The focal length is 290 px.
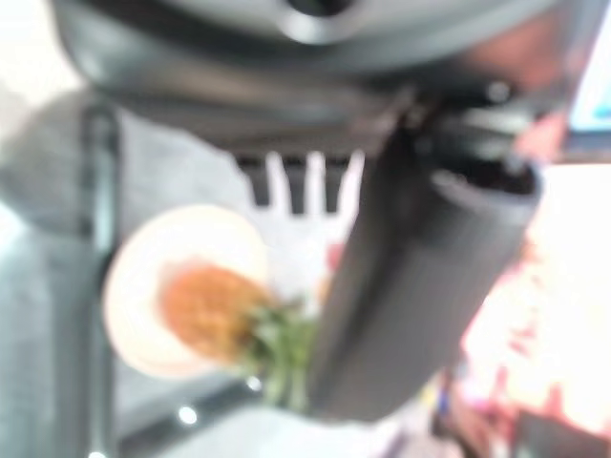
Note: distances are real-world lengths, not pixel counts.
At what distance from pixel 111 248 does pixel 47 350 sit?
8.6 centimetres

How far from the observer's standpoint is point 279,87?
46 mm

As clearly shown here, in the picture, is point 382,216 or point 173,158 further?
point 173,158

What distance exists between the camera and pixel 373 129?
2.46 inches

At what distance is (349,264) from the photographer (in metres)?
0.07

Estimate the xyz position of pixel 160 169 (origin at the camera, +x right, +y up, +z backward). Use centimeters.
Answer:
(-14.9, 6.6, -27.1)

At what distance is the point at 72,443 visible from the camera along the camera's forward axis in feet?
0.76

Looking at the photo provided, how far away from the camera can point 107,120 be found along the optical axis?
22.9 cm

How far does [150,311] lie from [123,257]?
0.06m

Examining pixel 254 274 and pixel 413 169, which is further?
pixel 254 274

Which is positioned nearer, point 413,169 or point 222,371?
point 413,169

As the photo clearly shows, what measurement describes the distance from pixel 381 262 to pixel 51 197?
0.827ft

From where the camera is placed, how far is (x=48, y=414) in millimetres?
219

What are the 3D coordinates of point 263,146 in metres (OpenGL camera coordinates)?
(-0.015, 0.024, -0.074)

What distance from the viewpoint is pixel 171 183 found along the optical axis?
0.28 meters

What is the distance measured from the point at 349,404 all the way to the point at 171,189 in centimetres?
26.9

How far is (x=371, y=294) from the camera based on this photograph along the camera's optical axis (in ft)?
0.21
